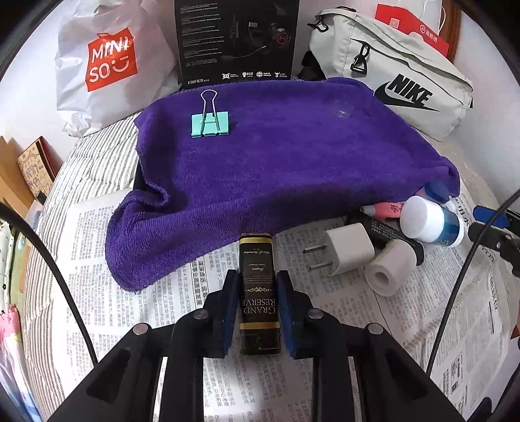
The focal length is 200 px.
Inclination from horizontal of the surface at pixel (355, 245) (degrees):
5°
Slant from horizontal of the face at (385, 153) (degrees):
2°
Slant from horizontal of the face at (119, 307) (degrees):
0°
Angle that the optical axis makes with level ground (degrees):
53°
